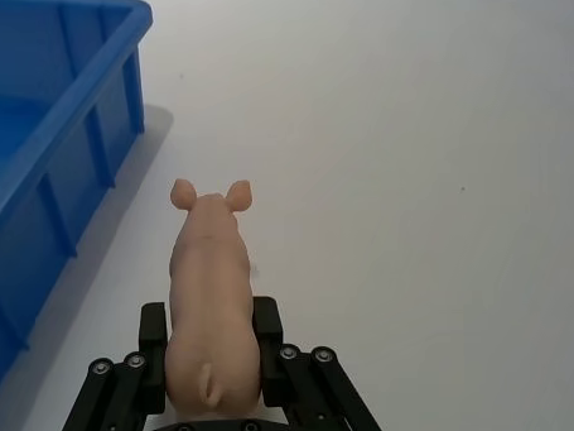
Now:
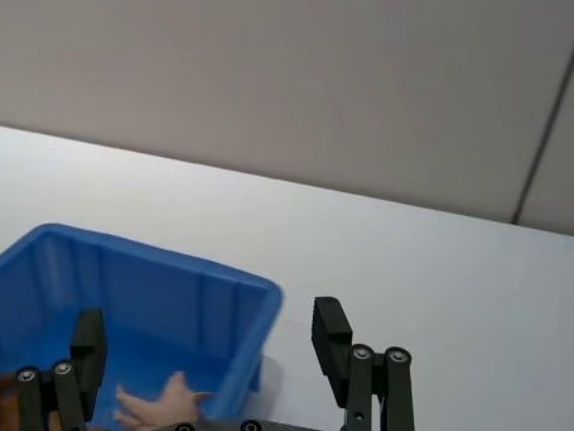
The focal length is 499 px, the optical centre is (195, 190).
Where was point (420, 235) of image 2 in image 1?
out of view
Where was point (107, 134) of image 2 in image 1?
out of view
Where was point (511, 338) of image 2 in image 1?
[407, 66]
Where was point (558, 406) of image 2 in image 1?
[444, 114]
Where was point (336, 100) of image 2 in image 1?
out of view
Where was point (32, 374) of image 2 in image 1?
on the gripper
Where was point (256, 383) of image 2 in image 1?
[139, 124]
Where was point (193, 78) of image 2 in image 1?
out of view
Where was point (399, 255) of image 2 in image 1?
[300, 8]
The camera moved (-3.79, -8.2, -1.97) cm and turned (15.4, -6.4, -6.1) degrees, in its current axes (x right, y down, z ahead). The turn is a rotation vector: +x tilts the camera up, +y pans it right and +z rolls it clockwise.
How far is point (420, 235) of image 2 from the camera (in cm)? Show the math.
Same point in image 1: out of view, so can't triangulate
Depth by eye ≈ 45.6 cm
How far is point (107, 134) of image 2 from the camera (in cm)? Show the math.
Same point in image 1: out of view, so can't triangulate
Depth by eye ≈ 62.8 cm
